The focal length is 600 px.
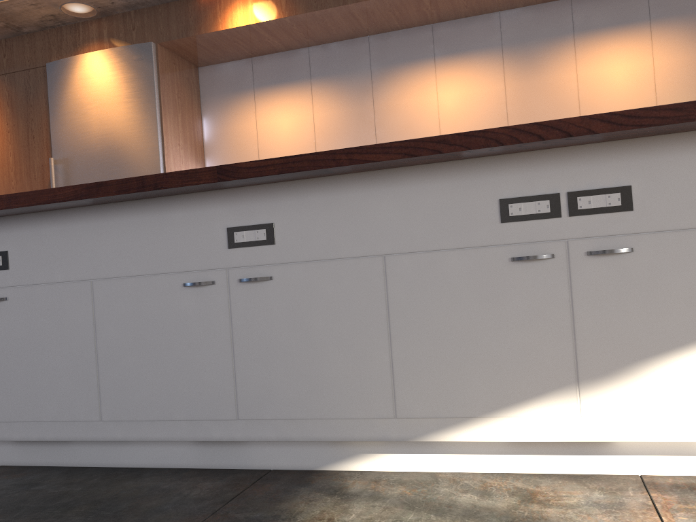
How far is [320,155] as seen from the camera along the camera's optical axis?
1704 mm

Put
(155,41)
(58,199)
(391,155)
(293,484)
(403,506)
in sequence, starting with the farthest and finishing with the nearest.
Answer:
(155,41), (58,199), (293,484), (391,155), (403,506)

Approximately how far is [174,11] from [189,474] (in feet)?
11.9

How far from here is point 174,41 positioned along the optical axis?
4.40m

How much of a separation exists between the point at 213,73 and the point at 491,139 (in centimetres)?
390

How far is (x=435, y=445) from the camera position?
1802mm

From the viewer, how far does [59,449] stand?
2167mm

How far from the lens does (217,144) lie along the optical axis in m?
4.89

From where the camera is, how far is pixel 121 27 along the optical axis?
4485 millimetres

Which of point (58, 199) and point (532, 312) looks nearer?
point (532, 312)

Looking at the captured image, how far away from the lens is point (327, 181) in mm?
1824

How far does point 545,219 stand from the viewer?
5.43ft

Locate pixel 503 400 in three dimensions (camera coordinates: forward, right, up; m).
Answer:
(1.69, 0.37, -0.36)

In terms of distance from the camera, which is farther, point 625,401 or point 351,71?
point 351,71

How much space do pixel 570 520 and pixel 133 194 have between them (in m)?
1.55

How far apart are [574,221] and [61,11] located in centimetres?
434

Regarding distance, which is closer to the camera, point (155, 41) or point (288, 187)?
point (288, 187)

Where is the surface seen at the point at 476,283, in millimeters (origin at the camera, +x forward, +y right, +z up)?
(1707, 293, -27)

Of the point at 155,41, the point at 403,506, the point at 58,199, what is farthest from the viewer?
the point at 155,41

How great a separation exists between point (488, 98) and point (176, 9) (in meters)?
2.35

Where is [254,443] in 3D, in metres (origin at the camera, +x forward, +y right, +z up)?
(1.96, -0.39, -0.55)

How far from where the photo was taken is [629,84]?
13.3ft

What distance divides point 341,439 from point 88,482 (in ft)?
2.81
